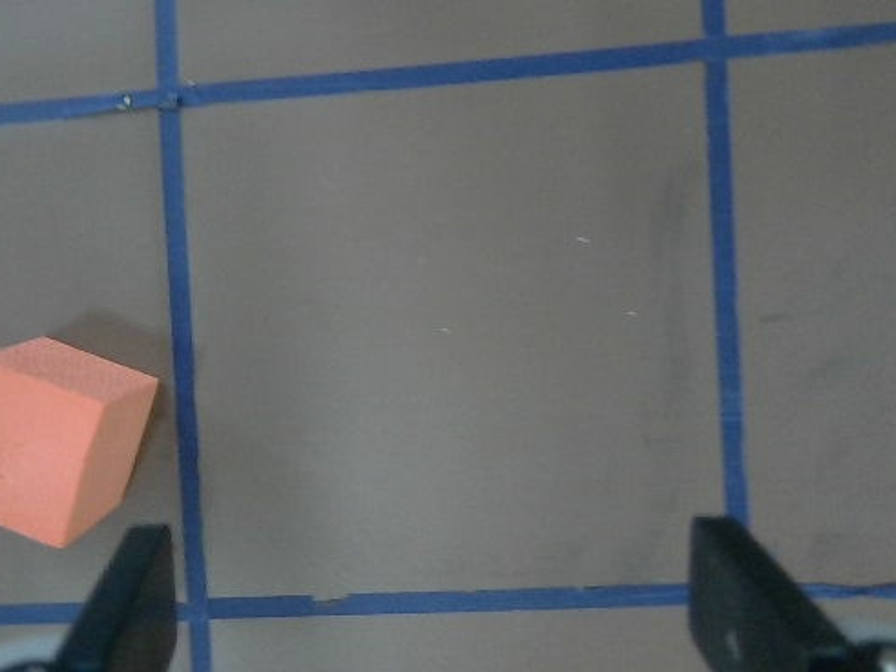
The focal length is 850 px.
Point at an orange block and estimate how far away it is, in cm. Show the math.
Pixel: (44, 442)
Endpoints: (14, 531), (75, 349)
Span in pixels = √((75 - 14)² + (531 - 349)²) = 192 px
Real span ≈ 8.0 cm
Distance from the camera = focal length × real span / span in pixels = 850 × 8.0 / 192 = 35.4 cm
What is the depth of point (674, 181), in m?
0.363
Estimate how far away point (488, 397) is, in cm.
37.4
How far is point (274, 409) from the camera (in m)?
0.383
